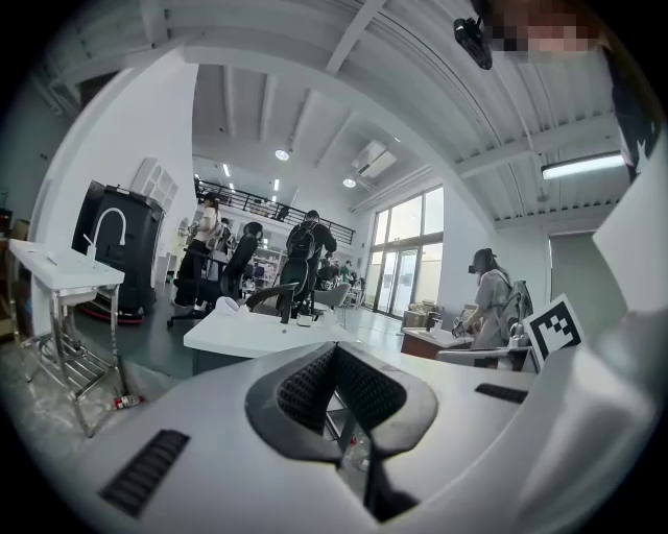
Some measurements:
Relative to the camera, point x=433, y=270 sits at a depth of 3.83 meters.
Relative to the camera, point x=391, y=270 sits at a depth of 5.31 meters.
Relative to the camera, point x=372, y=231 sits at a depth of 6.52 meters.
